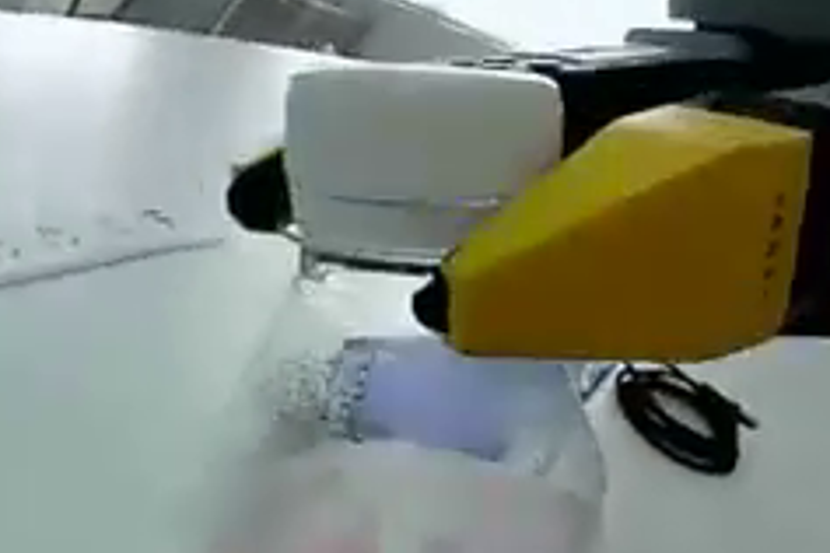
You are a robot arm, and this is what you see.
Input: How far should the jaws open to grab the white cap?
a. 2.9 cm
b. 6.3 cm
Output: a
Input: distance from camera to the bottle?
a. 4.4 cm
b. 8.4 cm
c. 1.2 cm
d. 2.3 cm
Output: b
